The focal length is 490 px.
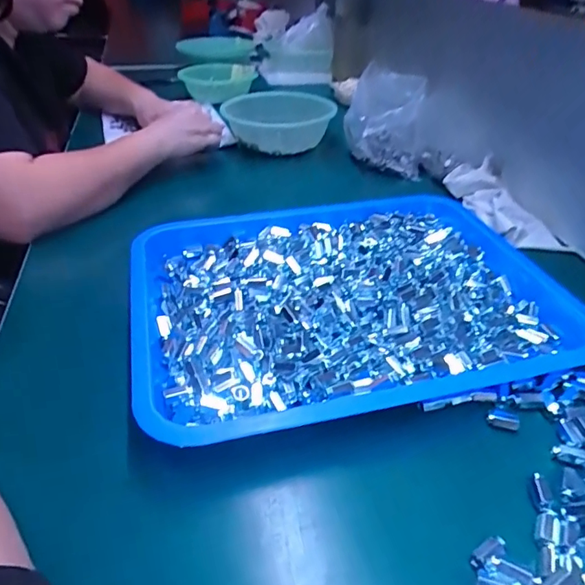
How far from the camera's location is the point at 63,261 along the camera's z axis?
0.608m

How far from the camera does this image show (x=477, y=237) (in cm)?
57.6

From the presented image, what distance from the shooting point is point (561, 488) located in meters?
0.324

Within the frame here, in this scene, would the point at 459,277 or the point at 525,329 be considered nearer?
the point at 525,329

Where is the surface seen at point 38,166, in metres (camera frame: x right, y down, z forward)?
(-0.289, -0.143, 0.563)

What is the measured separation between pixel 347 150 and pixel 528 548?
722 millimetres

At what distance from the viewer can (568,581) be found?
0.884 ft

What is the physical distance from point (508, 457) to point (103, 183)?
54.9cm

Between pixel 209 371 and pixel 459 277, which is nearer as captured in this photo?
pixel 209 371

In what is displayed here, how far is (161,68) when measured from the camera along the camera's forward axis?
129.2 centimetres

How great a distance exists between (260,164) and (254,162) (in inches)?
0.40

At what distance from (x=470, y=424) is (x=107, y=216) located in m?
0.509

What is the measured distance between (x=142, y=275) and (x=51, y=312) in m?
0.247

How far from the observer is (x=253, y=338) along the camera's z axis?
413mm

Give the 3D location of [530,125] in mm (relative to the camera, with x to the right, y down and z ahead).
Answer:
(354, -248, 736)

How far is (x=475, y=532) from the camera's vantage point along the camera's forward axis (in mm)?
302

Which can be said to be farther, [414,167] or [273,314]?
[414,167]

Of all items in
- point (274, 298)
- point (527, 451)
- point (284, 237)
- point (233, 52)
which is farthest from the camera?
point (233, 52)

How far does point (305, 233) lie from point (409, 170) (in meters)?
0.294

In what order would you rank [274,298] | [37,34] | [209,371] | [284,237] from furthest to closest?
[37,34], [284,237], [274,298], [209,371]

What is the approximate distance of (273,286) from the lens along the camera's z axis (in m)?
0.459

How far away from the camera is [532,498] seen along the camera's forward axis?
1.047ft

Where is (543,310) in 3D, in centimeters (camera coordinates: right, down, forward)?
(23.4, 1.7, 46.0)
